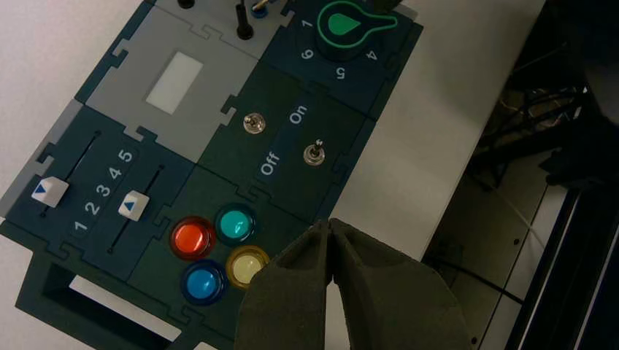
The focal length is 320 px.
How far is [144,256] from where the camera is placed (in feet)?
0.764

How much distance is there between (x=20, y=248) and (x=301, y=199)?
29.1cm

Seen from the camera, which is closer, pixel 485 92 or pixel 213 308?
pixel 213 308

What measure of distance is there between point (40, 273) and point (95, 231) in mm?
46

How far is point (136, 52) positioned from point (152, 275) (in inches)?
7.03

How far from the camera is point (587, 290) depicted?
0.916ft

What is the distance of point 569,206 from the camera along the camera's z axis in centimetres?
34.3

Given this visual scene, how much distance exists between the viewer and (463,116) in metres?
0.364

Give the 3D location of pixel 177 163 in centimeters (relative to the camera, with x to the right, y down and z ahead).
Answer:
(-10.2, -1.0, 24.5)

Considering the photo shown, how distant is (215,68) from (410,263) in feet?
0.750

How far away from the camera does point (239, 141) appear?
25.1cm

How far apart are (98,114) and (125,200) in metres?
0.077

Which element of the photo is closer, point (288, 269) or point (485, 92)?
point (288, 269)

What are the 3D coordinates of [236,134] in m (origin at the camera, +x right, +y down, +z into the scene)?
(-0.057, -0.033, 0.252)

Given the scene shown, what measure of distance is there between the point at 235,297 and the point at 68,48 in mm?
326

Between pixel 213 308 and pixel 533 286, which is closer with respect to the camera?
pixel 213 308

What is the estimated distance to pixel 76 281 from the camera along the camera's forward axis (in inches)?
11.13

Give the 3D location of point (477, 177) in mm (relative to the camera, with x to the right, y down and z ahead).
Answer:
(325, 2, 605)

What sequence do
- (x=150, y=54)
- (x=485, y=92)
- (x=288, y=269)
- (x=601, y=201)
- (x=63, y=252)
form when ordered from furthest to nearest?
(x=485, y=92) → (x=601, y=201) → (x=150, y=54) → (x=63, y=252) → (x=288, y=269)

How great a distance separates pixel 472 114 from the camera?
0.366m

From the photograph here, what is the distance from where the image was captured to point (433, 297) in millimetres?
73

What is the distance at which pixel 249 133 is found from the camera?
0.253 m

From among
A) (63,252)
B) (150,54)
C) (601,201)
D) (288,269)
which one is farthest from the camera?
(601,201)
